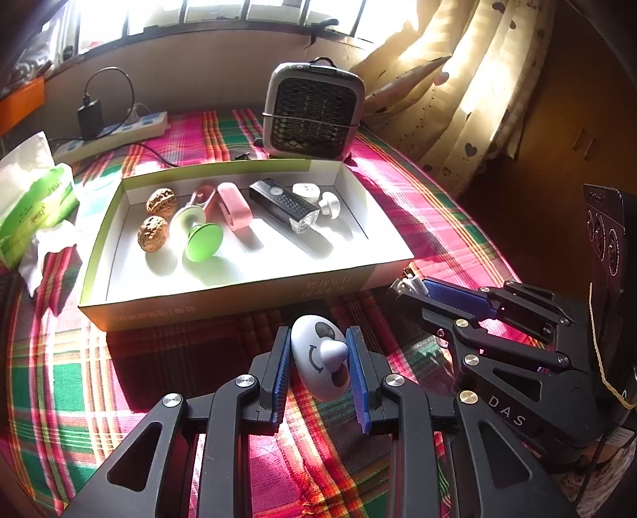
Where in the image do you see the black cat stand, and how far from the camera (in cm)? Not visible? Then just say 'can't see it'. can't see it
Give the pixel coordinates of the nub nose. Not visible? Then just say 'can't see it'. (333, 352)
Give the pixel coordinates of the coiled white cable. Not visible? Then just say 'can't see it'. can't see it
